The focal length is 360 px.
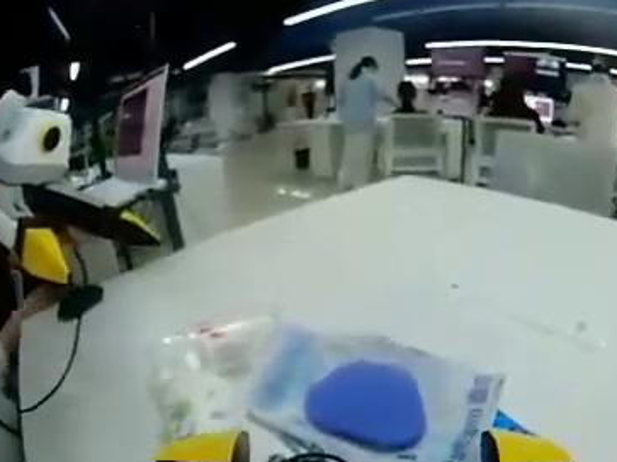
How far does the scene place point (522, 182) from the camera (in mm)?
1046

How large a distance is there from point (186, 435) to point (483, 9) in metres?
5.826

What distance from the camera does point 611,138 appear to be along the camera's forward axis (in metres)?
1.810

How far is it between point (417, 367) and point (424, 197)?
733mm

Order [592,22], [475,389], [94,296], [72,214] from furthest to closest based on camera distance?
[592,22], [94,296], [72,214], [475,389]

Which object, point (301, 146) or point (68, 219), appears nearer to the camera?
point (68, 219)

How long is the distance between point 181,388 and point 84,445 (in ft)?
0.511

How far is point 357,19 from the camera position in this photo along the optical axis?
4813mm

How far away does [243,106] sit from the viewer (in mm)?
5308

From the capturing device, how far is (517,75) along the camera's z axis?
106.78 inches

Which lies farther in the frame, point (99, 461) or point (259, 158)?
point (259, 158)

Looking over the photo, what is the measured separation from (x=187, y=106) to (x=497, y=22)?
466.3 cm

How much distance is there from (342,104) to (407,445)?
387.4 cm

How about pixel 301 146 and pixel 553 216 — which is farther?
pixel 301 146

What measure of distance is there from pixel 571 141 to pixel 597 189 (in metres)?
0.179

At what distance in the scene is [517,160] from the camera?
1.056 meters

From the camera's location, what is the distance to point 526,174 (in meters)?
1.037

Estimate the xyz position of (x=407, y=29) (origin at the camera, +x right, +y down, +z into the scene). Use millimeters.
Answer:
(1362, -3092, 4681)

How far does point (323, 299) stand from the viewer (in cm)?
50.3

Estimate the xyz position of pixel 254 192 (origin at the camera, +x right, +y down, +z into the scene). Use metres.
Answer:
(-0.664, -0.471, 4.345)

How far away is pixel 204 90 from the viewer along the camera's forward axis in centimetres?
501.8

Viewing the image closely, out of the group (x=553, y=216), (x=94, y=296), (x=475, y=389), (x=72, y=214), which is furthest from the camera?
(x=553, y=216)

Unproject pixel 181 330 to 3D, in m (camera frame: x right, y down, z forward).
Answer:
(-0.180, 0.132, 0.464)
